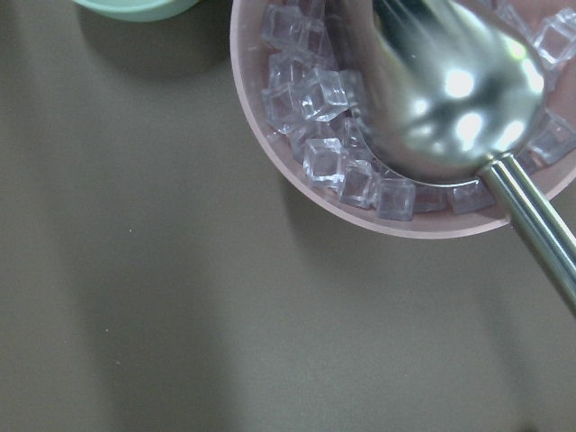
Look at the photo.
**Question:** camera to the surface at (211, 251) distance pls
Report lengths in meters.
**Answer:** It's roughly 0.308 meters from the lens.

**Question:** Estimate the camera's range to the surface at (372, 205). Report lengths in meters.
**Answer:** It's roughly 0.247 meters from the lens.

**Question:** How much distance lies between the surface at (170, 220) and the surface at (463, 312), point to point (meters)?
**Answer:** I get 0.227 meters.

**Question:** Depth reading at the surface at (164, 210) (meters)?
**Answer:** The camera is 0.308 meters from the surface at (164, 210).

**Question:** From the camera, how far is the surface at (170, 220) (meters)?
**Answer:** The depth is 0.308 meters.

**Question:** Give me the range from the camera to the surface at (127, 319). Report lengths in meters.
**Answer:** About 0.309 meters.

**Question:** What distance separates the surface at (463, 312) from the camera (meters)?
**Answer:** That's 0.306 meters.

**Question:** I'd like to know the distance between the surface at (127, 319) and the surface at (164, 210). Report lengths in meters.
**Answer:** The distance is about 0.086 meters.

